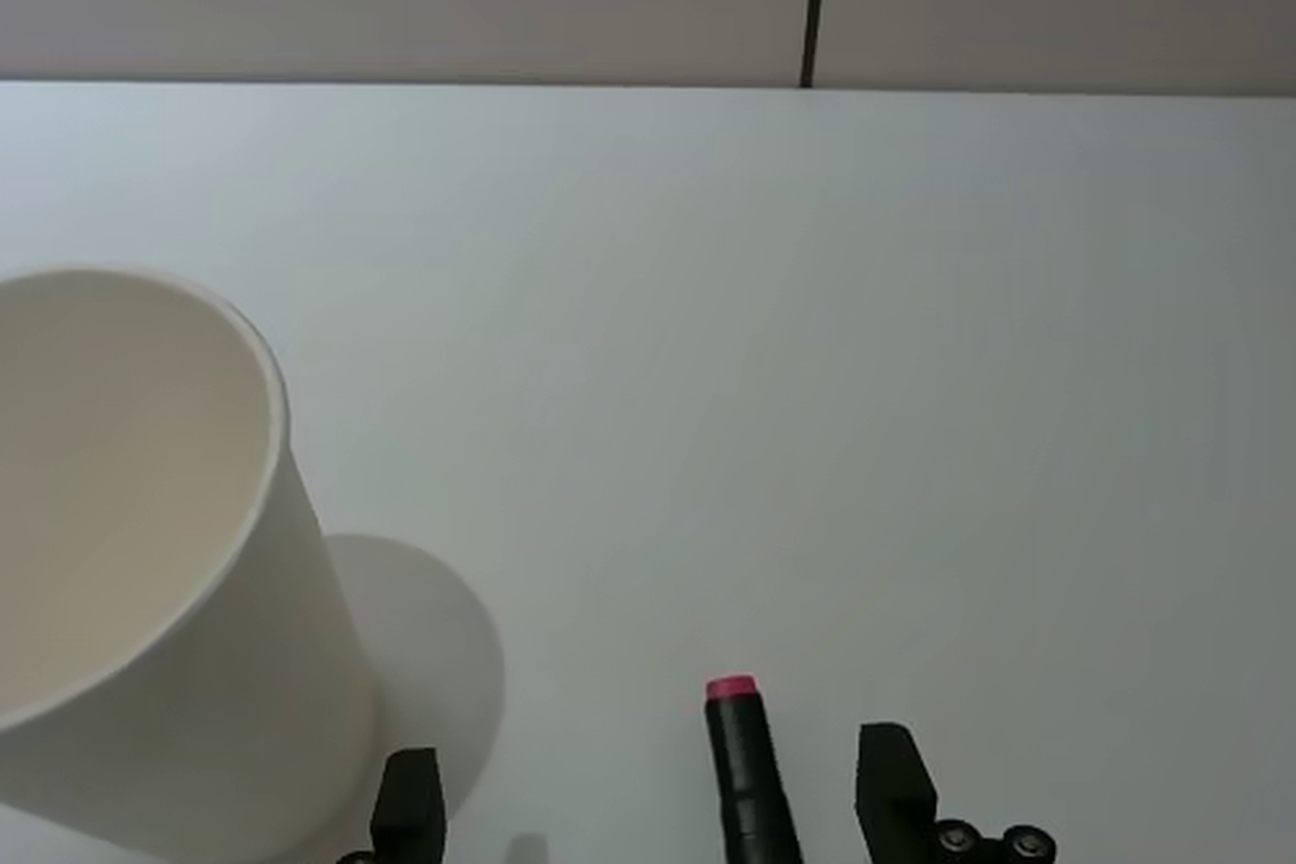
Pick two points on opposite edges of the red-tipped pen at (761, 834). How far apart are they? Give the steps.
Physical span: about 1.5 cm
Edges: (725, 842), (793, 827)
Span in pixels = sqrt((793 - 725)^2 + (842 - 827)^2) = 70 px
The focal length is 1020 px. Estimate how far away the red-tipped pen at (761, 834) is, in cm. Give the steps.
Depth = focal length * physical span / span in pixels = 1020 * 1.5 / 70 = 21.9 cm
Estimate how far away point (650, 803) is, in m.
0.236
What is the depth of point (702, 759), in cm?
24.1
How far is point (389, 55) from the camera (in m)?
0.390
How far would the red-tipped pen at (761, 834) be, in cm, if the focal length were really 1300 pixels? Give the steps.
Depth = focal length * physical span / span in pixels = 1300 * 1.5 / 70 = 27.9 cm
